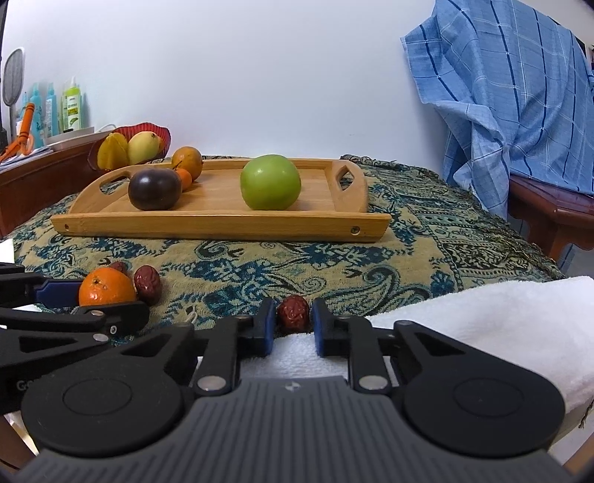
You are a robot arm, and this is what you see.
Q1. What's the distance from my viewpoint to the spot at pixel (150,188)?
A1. Seen from the camera, the spot at pixel (150,188) lies at a depth of 27 centimetres.

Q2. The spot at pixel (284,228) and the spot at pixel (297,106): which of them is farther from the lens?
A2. Between the spot at pixel (297,106) and the spot at pixel (284,228), the one that lies farther from the camera is the spot at pixel (297,106).

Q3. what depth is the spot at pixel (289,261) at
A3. The depth of the spot at pixel (289,261) is 22 centimetres.

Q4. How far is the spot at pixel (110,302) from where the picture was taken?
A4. From the viewpoint of this photo, the spot at pixel (110,302) is 14 centimetres away.

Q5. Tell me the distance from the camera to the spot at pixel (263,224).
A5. From where the picture was taken, the spot at pixel (263,224) is about 24 centimetres away.

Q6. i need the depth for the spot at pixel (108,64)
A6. The spot at pixel (108,64) is at a depth of 64 centimetres.

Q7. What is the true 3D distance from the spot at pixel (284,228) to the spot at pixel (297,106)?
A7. The spot at pixel (284,228) and the spot at pixel (297,106) sit about 59 centimetres from each other.

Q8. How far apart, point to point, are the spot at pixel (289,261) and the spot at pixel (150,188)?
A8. distance from the spot at pixel (289,261) to the spot at pixel (150,188) is roughly 17 centimetres

